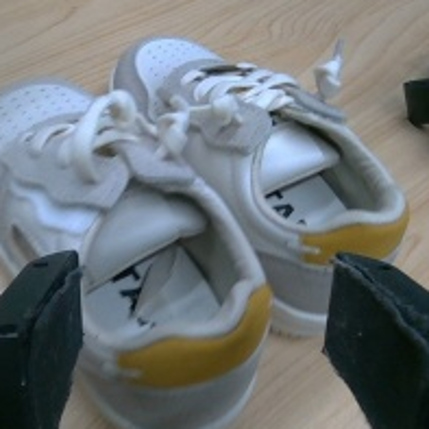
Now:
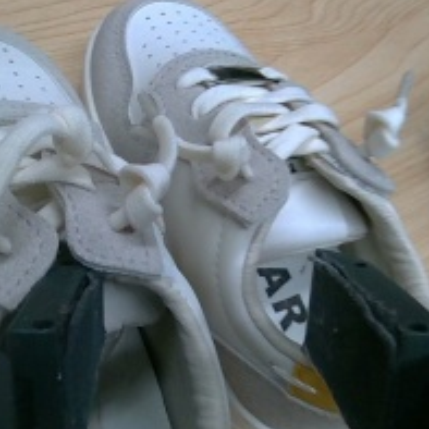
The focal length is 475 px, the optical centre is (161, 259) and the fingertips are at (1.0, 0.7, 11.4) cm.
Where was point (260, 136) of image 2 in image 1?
[244, 99]
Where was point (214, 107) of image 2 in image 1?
[208, 90]
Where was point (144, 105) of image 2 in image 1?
[161, 96]
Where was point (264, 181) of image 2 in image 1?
[251, 122]
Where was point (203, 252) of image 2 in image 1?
[222, 181]
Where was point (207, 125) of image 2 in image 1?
[207, 99]
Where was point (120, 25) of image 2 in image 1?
[131, 60]
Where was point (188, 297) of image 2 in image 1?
[216, 197]
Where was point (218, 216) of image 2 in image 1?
[227, 155]
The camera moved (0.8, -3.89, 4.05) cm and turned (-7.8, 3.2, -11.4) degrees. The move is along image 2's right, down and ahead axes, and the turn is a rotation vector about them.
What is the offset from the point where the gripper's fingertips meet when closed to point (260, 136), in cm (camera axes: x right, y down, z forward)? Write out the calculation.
In image 1: (244, 99)
Lens distortion: small
With the camera's turn undone = (244, 99) rotated by (7.8, -3.2, 11.4) degrees = (259, 44)
Disparity in y = 44 − 136 = -92 px
Pixels from centre = 44 − 259 = -215 px
Depth = (focal length × move down − pixels from centre × move ahead) / disparity = (475 × (-3.89) − (-215) × 4.05) / (-92) = (-1847.75 − (-870.75)) / (-92) = -977 / (-92) = 10.6 cm
Right of the camera = (x − centre x) × depth / focal length = (260 − 161) × 10.6 / 475 = 2.2 cm
Down from the camera = (y − centre y) × depth / focal length = (136 − 259) × 10.6 / 475 = -2.7 cm
From the fingertips = (right, down, depth) − fingertips = (2.2, -2.7, 10.6) − (1.0, 0.7, 11.4) = (1.2, -3.4, -0.8) cm
Between the fingers? no
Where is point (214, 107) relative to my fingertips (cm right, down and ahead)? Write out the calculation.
In image 1: (208, 90)
Lens distortion: small
With the camera's turn undone = (208, 90) rotated by (7.8, -3.2, 11.4) degrees = (224, 26)
Disparity in y = 26 − 107 = -81 px
Pixels from centre = 26 − 259 = -233 px
Depth = (focal length × move down − pixels from centre × move ahead) / disparity = (475 × (-3.89) − (-233) × 4.05) / (-81) = (-1847.75 − (-943.65)) / (-81) = -904.1 / (-81) = 11.2 cm
Right of the camera = (x − centre x) × depth / focal length = (214 − 161) × 11.2 / 475 = 1.2 cm
Down from the camera = (y − centre y) × depth / focal length = (107 − 259) × 11.2 / 475 = -3.6 cm
From the fingertips = (right, down, depth) − fingertips = (1.2, -3.6, 11.2) − (1.0, 0.7, 11.4) = (0.2, -4.3, -0.2) cm
Between the fingers? no
